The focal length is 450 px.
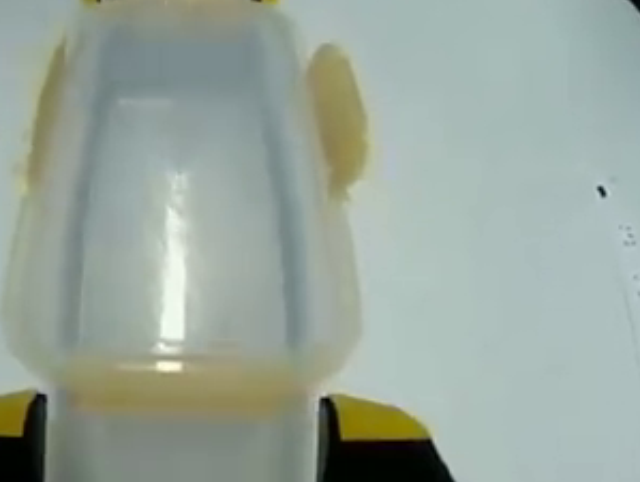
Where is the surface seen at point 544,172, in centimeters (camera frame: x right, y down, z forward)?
(17.9, -4.5, 31.8)

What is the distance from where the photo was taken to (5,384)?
154 mm

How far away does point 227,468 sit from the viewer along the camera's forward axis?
0.172 metres

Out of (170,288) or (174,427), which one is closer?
(174,427)

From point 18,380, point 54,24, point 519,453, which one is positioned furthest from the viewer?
point 54,24

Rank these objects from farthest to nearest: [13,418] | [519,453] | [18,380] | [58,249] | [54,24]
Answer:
[54,24]
[519,453]
[58,249]
[18,380]
[13,418]

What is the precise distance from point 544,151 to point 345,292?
223 mm

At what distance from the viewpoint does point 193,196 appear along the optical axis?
0.223 meters

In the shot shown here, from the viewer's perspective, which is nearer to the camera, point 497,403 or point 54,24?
point 497,403

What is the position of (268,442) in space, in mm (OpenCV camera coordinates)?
(-17, 87, 182)

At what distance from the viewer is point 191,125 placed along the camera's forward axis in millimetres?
243

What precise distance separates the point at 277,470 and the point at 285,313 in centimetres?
7.3

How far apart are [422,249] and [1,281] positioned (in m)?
0.219

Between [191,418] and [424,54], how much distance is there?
31.2 centimetres

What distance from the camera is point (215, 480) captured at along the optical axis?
0.550 feet

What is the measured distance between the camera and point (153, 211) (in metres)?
0.213

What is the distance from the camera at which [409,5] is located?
380mm

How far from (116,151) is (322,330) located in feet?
0.470

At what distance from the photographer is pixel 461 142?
0.302 metres

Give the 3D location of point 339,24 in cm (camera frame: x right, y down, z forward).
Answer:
(2.3, -16.8, 33.1)

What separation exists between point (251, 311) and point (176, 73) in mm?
150

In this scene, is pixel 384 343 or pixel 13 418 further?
pixel 384 343

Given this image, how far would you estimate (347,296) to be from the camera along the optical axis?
0.224 metres
